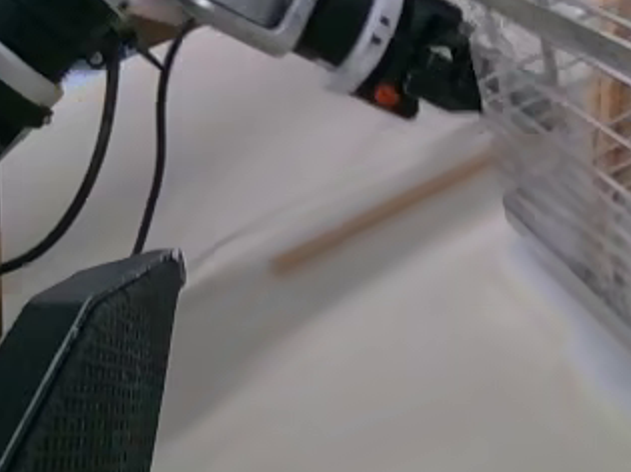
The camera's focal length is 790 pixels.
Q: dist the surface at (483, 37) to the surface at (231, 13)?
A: 114 millimeters
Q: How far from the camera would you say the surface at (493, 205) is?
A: 396 millimeters
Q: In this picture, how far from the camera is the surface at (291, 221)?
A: 437 millimeters
